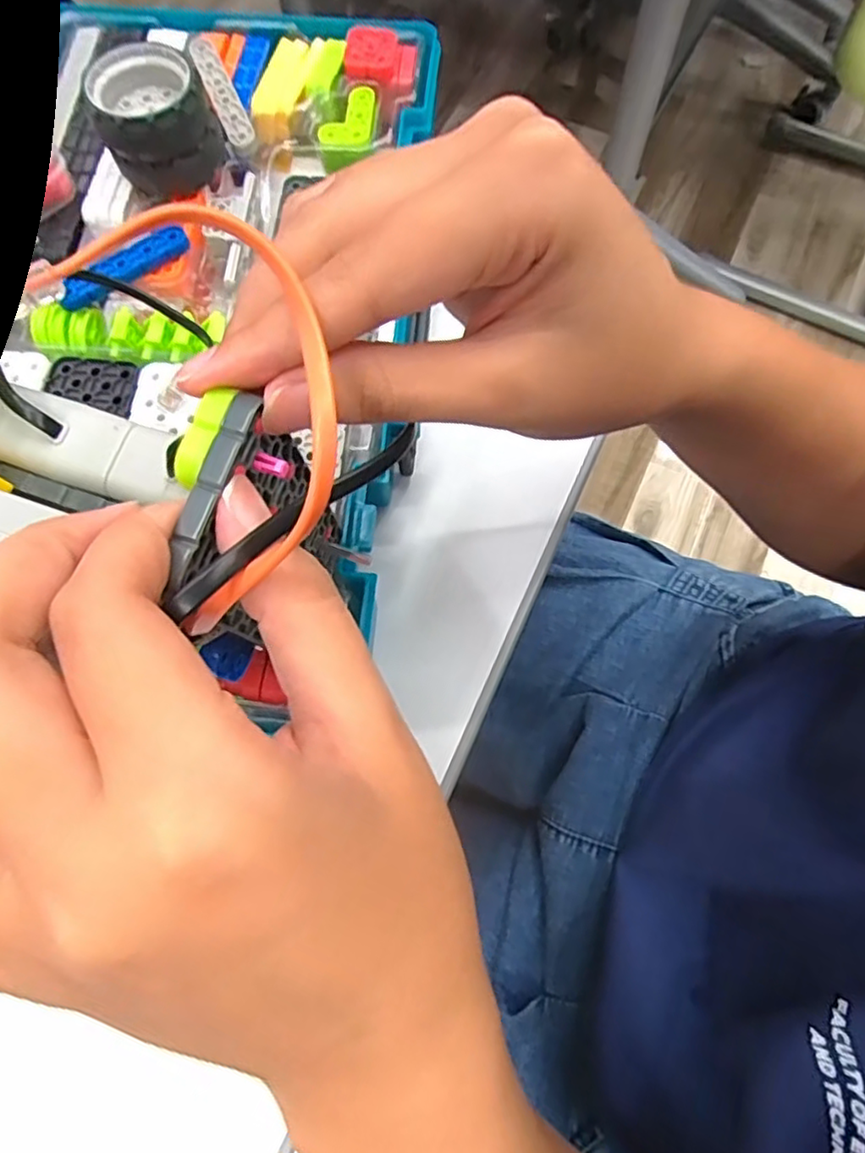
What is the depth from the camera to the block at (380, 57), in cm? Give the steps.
Edge pixels: (344, 57), (417, 57)
Actual size across the view ≈ 3.6 cm
Size in the image = 417 - 344 = 73 px
Focal length ≈ 630 px
Depth = focal length × actual size / size in the image = 630 × 3.6 / 73 = 31.1 cm
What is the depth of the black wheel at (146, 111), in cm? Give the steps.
Edge pixels: (123, 44), (189, 197)
Actual size across the view ≈ 7.2 cm
Size in the image = √((189 - 123)² + (197 - 44)²) = 167 px
Depth = focal length × actual size / size in the image = 630 × 7.2 / 167 = 27.2 cm
